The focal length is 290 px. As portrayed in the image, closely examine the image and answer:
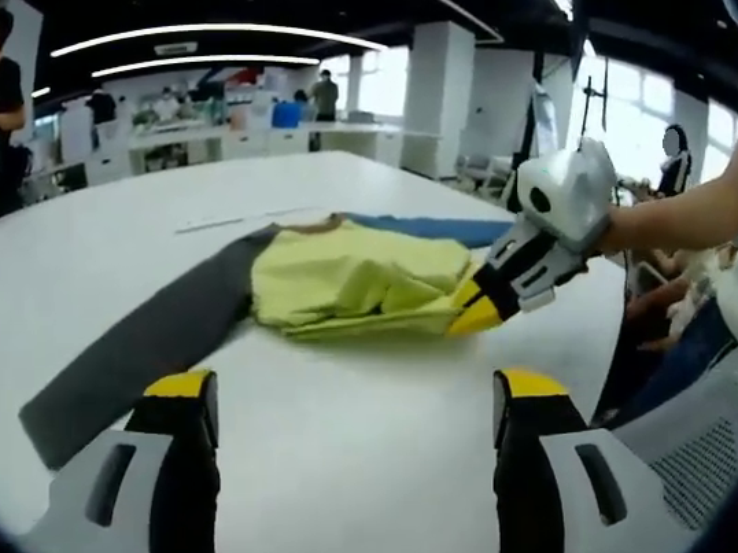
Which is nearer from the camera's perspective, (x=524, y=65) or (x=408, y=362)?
(x=408, y=362)

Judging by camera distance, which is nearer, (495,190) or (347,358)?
(347,358)

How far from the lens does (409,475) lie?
16.4 centimetres

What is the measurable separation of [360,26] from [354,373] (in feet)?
17.88

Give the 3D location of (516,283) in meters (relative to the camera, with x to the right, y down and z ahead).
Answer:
(0.120, 0.007, 0.215)

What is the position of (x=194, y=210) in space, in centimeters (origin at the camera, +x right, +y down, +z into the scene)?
(-36.1, -13.1, 51.2)

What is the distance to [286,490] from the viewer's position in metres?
0.14

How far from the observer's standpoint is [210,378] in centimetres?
9.7

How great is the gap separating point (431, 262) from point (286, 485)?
31.8 centimetres

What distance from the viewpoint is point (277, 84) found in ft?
15.87

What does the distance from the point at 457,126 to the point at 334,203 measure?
399.9cm

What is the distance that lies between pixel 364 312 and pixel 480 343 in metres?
0.13

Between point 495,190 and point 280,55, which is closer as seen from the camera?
point 495,190

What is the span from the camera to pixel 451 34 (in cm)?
294.0

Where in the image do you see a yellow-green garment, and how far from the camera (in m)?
(342, 288), 0.286 m

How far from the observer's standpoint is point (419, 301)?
28.6cm

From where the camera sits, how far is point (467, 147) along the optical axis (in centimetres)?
419.5

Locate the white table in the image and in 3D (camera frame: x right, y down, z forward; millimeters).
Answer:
[314,465], at (-34, 129, 164)

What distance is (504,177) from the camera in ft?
7.21
